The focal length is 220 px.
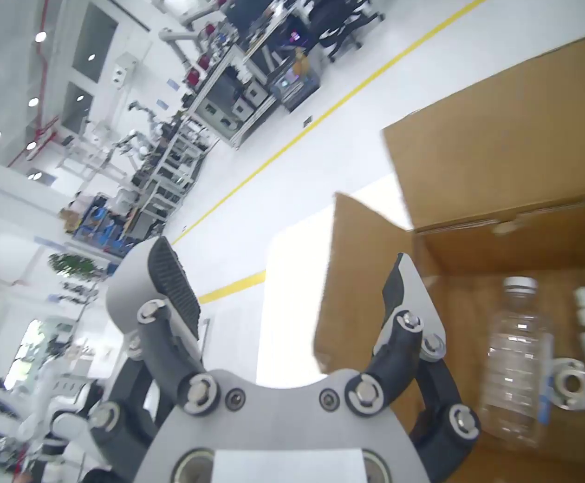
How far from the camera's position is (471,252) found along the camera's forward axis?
28.0 centimetres

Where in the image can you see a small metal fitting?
(569, 383)

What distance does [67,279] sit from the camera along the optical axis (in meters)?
4.984

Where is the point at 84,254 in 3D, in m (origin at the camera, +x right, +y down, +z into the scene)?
(-5.151, 0.319, 5.121)

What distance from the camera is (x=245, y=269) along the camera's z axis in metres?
1.920

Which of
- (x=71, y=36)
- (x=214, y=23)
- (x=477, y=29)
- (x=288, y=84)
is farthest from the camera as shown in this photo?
(x=71, y=36)

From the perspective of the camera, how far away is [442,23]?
152.5cm

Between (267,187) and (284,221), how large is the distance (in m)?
0.641

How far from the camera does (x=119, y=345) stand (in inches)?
55.92

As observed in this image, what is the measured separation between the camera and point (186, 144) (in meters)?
4.870

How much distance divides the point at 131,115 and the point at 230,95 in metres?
3.441

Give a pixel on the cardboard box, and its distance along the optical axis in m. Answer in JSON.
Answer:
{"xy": [484, 148], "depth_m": 0.209}

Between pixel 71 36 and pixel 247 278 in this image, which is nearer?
pixel 247 278

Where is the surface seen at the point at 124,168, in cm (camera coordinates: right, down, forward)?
(-393.3, -172.3, 495.4)

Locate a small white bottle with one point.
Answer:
(584, 312)

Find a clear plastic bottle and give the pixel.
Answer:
(516, 358)

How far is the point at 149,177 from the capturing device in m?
4.397

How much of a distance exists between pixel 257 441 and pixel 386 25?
10.059 feet

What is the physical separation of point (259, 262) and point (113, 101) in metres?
6.401

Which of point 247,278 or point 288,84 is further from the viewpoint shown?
point 288,84

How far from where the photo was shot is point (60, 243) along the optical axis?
15.866 feet
